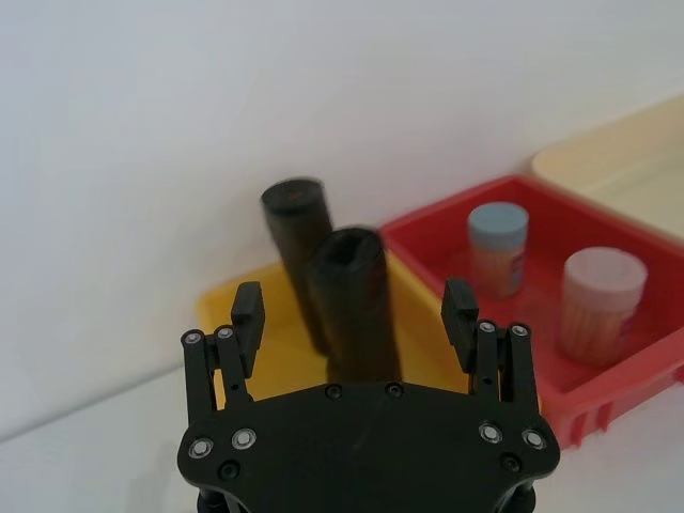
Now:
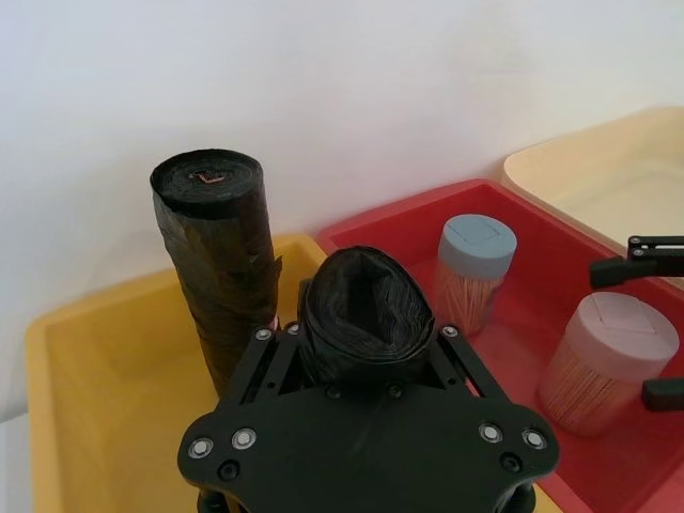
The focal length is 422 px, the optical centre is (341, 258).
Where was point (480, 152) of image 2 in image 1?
[510, 152]
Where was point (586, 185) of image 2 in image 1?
[636, 167]
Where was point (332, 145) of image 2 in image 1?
[379, 165]
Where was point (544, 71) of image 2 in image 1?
[560, 77]
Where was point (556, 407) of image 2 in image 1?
[565, 344]
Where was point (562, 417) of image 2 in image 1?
[571, 351]
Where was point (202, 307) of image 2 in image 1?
[294, 273]
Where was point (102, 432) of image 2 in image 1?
hidden
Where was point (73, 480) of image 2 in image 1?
hidden
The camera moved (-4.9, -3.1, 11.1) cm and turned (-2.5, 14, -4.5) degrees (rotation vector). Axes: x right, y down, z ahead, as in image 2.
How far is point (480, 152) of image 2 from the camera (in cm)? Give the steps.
Same point in image 1: (510, 152)
Lens distortion: small
Corrected for the turn = (510, 152) rotated by (2.5, -14, 4.5) degrees = (408, 149)
Parallax in x = 408 - 480 = -72 px
Pixels from centre = 408 - 341 = 67 px
Depth = (focal length × move right - pixels from centre × move ahead) / parallax = (422 × (-4.9) - 67 × 11.1) / (-72) = (-2067.8 - 743.7) / (-72) = -2811.5 / (-72) = 39.0 cm
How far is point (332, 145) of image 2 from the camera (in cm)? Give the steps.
Same point in image 1: (379, 165)
Lens distortion: small
Corrected for the turn = (379, 165) rotated by (2.5, -14, 4.5) degrees = (283, 144)
Parallax in x = 283 - 332 = -49 px
Pixels from centre = 283 - 341 = -58 px
Depth = (focal length × move right - pixels from centre × move ahead) / parallax = (422 × (-4.9) - (-58) × 11.1) / (-49) = (-2067.8 - (-643.8)) / (-49) = -1424 / (-49) = 29.1 cm
